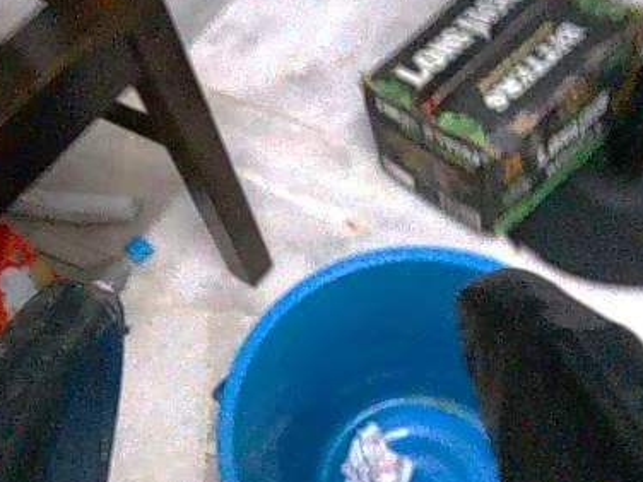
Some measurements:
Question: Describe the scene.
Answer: A blue bucket with a crumpled whitish item inside stands on a pale floor, between two dark gripper fingers. A dark printed box with green edges is at the upper right, and dark wooden furniture legs are at the upper left. A red and white item is partly visible at the left edge, with a small blue piece on the floor nearby.

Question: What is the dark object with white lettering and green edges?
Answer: A printed cardboard box

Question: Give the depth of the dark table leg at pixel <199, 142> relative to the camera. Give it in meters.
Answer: 0.625 m

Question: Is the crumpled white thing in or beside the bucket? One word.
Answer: In

